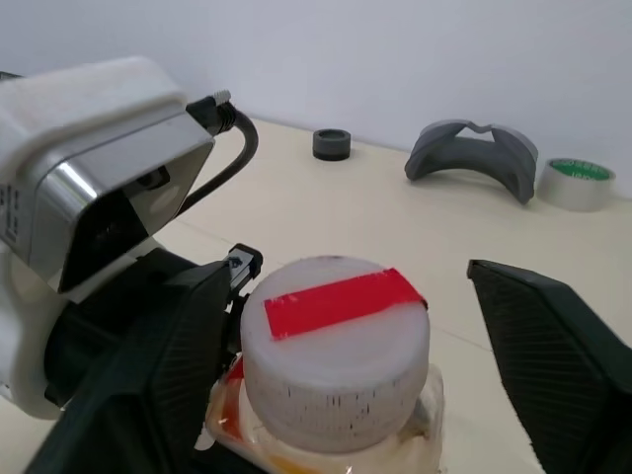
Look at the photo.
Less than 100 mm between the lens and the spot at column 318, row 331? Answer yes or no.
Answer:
yes
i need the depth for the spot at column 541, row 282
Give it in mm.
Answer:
roughly 77 mm
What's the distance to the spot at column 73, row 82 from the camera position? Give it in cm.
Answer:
roughly 8.0 cm
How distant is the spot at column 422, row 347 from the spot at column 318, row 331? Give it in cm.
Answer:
roughly 2.3 cm
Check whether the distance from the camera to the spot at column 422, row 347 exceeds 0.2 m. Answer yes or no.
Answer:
no
